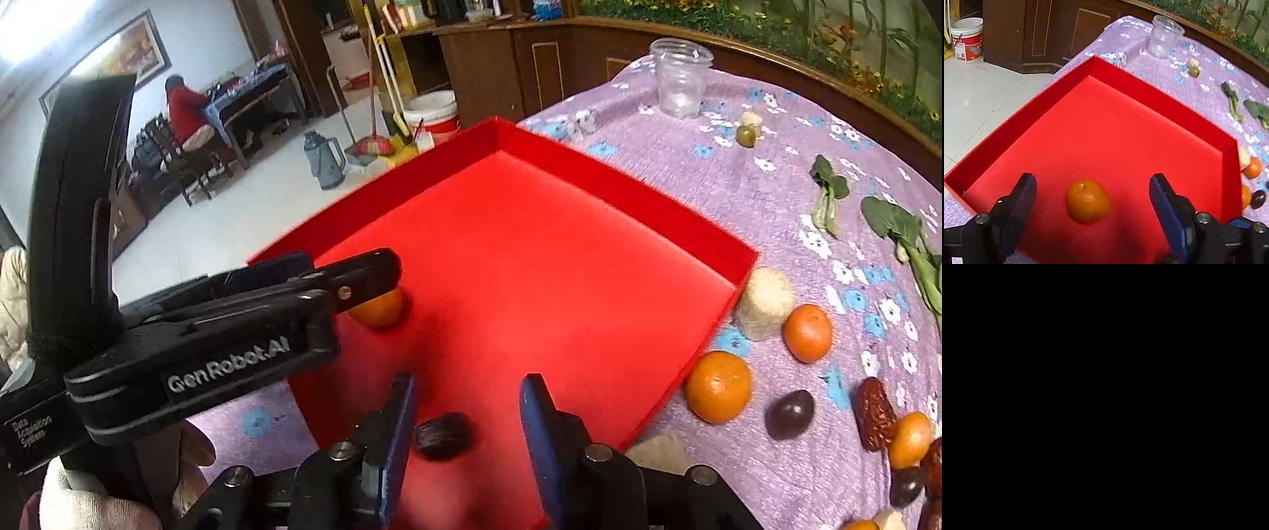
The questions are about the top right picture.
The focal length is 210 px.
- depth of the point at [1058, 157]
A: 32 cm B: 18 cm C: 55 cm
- B
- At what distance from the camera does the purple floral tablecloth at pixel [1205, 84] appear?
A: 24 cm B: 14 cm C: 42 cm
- C
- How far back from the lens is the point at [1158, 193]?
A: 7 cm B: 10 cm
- B
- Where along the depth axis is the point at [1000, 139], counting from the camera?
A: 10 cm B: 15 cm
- B
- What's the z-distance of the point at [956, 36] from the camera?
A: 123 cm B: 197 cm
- A
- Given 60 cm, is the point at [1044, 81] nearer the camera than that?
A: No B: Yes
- A
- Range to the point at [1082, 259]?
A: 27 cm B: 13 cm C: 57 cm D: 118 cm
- B
